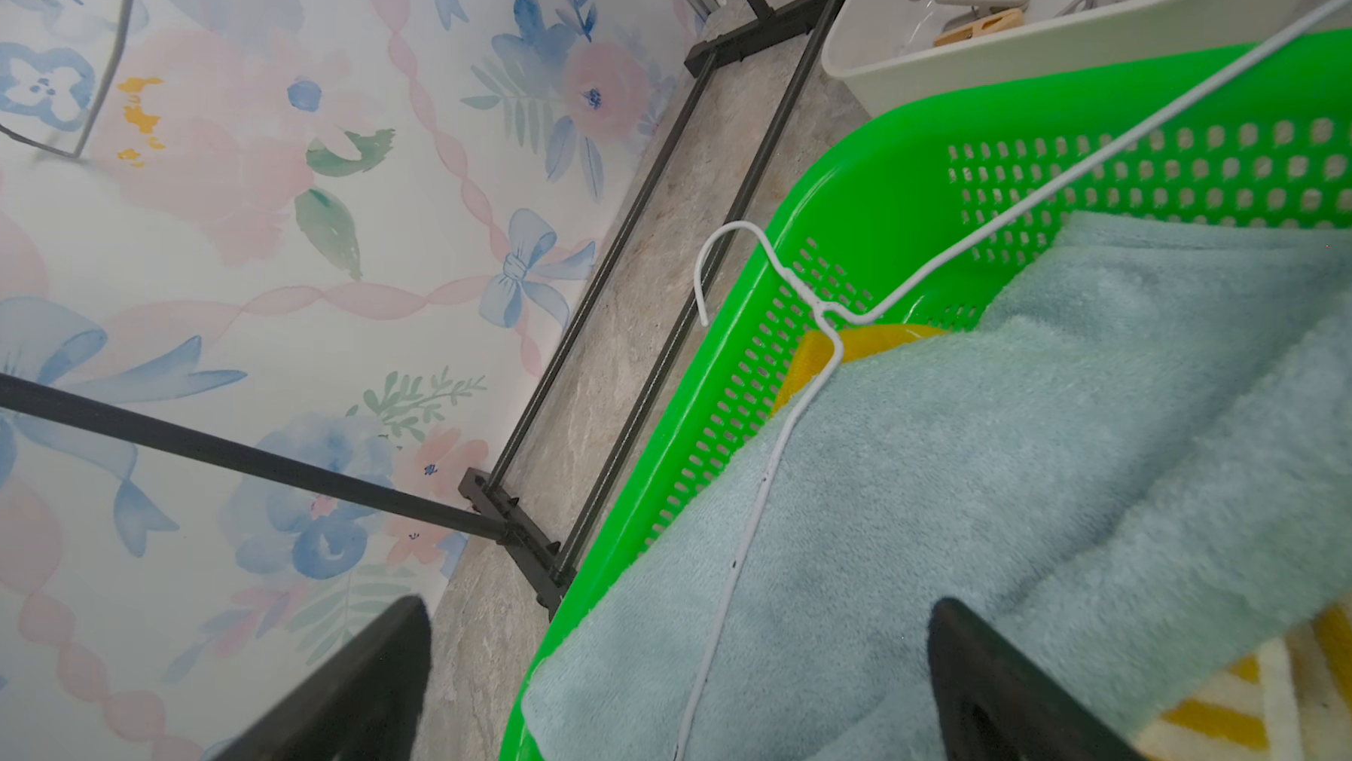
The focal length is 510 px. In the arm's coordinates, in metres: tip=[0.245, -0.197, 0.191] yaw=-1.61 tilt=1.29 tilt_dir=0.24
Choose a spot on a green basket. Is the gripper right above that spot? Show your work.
Green basket: pixel (1279, 157)
Going straight down, the gripper lands at: (896, 674)
Gap right in the picture ≈ 0.146 m
Gap up in the picture ≈ 0.114 m
Picture right, in the arm's axes = (cos(yaw), sin(yaw)) = (cos(-1.61), sin(-1.61)) = (-0.039, -0.999)
Picture up, in the arm's axes = (-sin(yaw), cos(yaw)) = (0.999, -0.039)
Move = gap right * picture right + gap up * picture up = 0.146 * (-0.039, -0.999) + 0.114 * (0.999, -0.039) = (0.108, -0.150) m
New position = tip + move = (0.245, -0.197) + (0.108, -0.150) = (0.353, -0.347) m
Length of the move = sqrt(0.108^2 + (-0.150)^2) = 0.185 m
Lined up (within 0.02 m)? 0.185 >= 0.02, so no
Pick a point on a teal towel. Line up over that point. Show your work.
Teal towel: pixel (1133, 467)
Going straight down, the gripper lands at: (896, 674)
Gap right in the picture ≈ 0.074 m
Gap up in the picture ≈ 0.039 m
Picture right, in the arm's axes = (cos(yaw), sin(yaw)) = (cos(-1.61), sin(-1.61)) = (-0.039, -0.999)
Picture up, in the arm's axes = (-sin(yaw), cos(yaw)) = (0.999, -0.039)
Move = gap right * picture right + gap up * picture up = 0.074 * (-0.039, -0.999) + 0.039 * (0.999, -0.039) = (0.036, -0.075) m
New position = tip + move = (0.245, -0.197) + (0.036, -0.075) = (0.281, -0.272) m
Length of the move = sqrt(0.036^2 + (-0.075)^2) = 0.083 m
Lined up before the move (within 0.02 m)? 0.083 >= 0.02, so no
